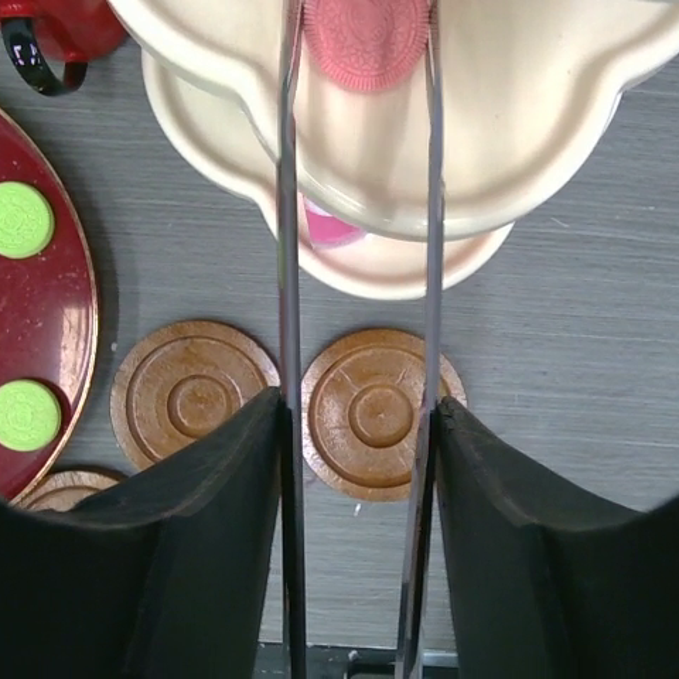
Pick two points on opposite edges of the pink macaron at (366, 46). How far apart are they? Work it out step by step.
Real size ~ 4.3 cm
Edges: (306, 46), (425, 46)
Size in pixels = 425 - 306 = 119 px
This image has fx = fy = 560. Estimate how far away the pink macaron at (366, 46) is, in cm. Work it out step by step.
Depth = focal length * real size / size in pixels = 560 * 4.3 / 119 = 20.2 cm
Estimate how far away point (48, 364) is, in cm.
34.1
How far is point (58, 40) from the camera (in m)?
0.29
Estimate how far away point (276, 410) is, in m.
0.13
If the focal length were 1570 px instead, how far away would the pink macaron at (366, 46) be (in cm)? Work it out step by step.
Depth = focal length * real size / size in pixels = 1570 * 4.3 / 119 = 56.7 cm
